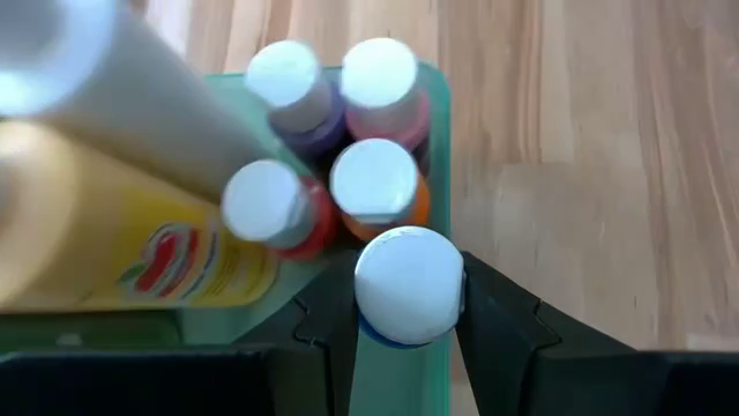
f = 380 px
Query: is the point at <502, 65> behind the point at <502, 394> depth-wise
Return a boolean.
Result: True
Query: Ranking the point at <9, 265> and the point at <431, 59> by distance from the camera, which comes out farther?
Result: point at <431, 59>
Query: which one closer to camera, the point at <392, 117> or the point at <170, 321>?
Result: point at <392, 117>
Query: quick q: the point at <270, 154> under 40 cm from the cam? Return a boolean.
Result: True
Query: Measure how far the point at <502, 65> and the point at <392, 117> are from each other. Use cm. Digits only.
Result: 13.8
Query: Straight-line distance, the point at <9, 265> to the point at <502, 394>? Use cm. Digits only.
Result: 11.6
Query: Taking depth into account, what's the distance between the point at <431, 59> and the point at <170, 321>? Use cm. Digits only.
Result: 22.7
